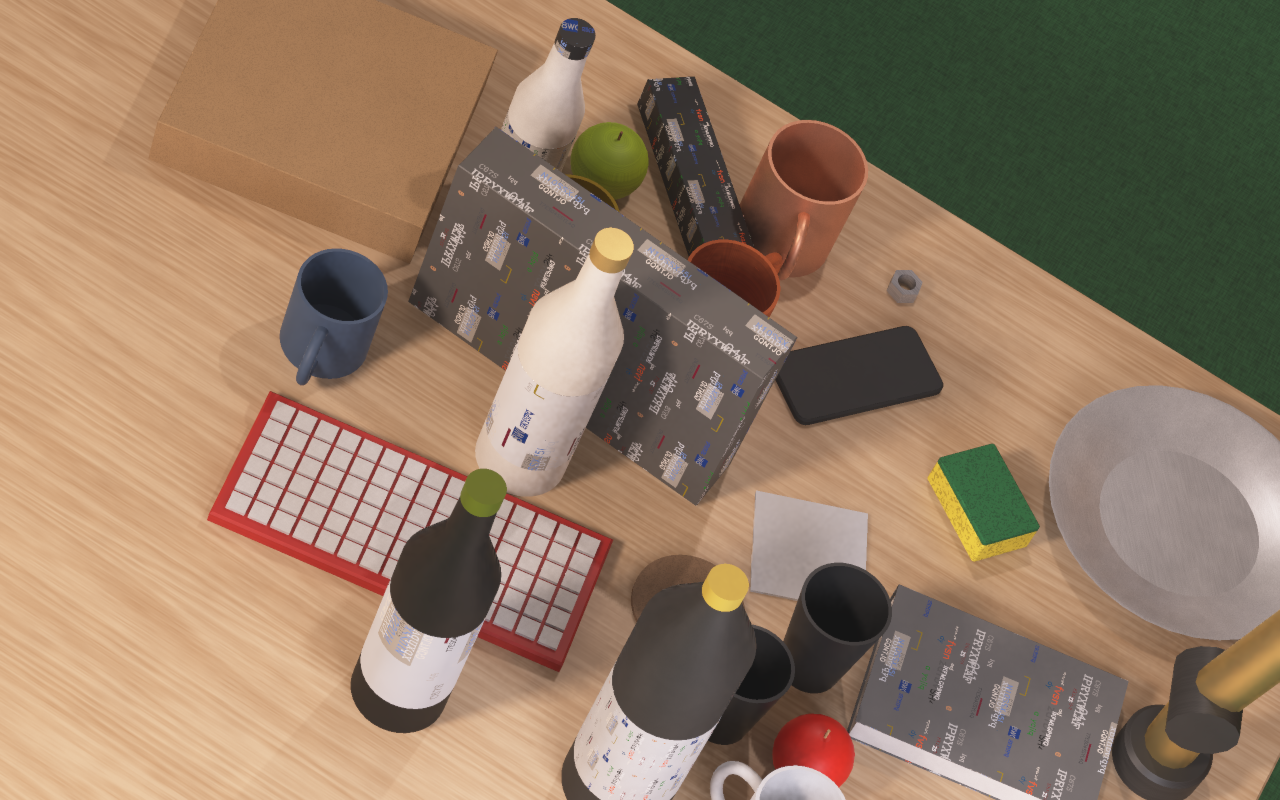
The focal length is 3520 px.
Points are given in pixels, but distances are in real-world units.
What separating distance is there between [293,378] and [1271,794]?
129.3 cm

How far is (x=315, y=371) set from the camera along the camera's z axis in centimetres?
285.8

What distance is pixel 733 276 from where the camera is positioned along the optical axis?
2959mm

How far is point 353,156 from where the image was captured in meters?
2.93

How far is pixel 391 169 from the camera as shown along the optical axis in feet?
9.62

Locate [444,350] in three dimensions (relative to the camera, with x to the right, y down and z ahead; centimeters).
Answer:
(-16.2, -4.1, 291.3)

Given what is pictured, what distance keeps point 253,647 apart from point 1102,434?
781 mm

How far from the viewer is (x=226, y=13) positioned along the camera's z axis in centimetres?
297.9

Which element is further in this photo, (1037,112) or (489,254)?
(1037,112)

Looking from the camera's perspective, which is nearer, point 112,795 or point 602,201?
point 112,795

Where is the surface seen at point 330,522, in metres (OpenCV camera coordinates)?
(-0.243, 0.096, 2.772)

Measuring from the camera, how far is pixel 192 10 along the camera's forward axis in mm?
3039

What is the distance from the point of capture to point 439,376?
9.504ft

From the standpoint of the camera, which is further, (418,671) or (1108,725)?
(1108,725)

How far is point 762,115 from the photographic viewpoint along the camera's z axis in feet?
10.32

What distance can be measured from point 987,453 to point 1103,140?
1.20 metres

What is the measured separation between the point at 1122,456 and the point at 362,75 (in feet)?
2.39
